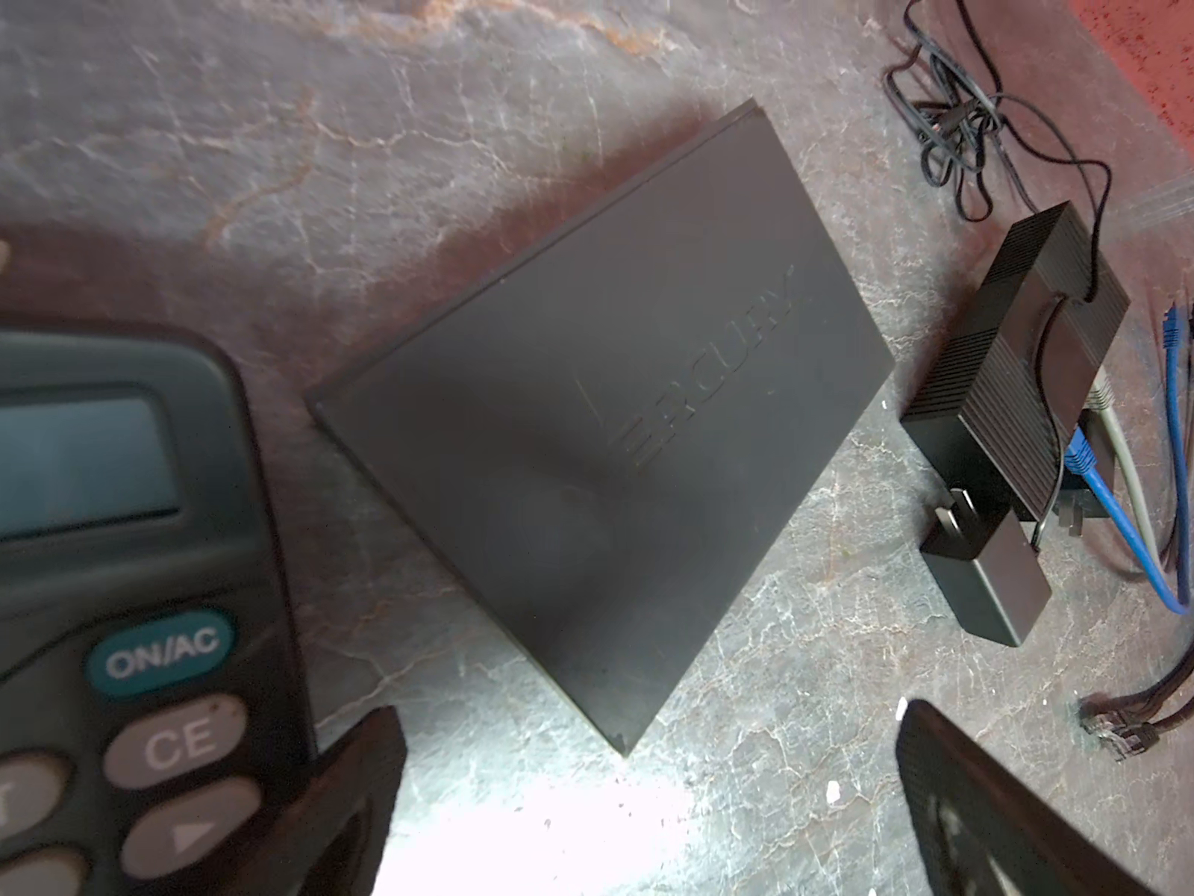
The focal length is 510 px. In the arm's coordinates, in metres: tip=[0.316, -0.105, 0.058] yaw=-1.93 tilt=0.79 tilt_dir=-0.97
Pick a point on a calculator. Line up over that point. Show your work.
Calculator: pixel (130, 744)
Spot straight below the gripper: (587, 697)
Gap right in the image ≈ -0.078 m
Gap up in the image ≈ 0.005 m (as if seen from straight overhead; perspective puts the point's pixel below the landing spot)
Image right, in the arm's axes = (cos(yaw), sin(yaw)) = (cos(-1.93), sin(-1.93)) = (-0.352, -0.936)
Image up, in the arm's axes = (-sin(yaw), cos(yaw)) = (0.936, -0.352)
Move = gap right × image right + gap up × image up = -0.078 × (-0.352, -0.936) + 0.005 × (0.936, -0.352) = (0.032, 0.071) m
Goal = tip + move = (0.316, -0.105) + (0.032, 0.071) = (0.348, -0.034) m
Distance to move = √(0.032² + 0.071²) = 0.078 m
Lined up before moving (within 0.02 m)? 0.078 ≥ 0.02, so no
